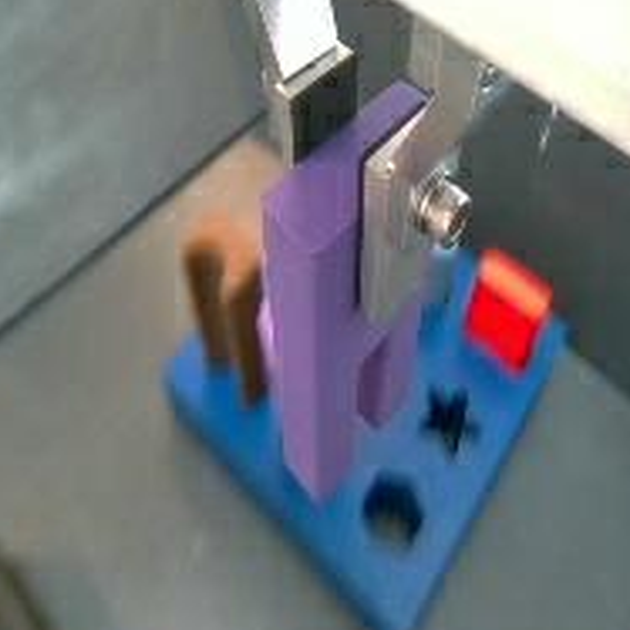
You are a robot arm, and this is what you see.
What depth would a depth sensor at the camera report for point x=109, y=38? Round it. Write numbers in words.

fifty-three centimetres

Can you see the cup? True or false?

false

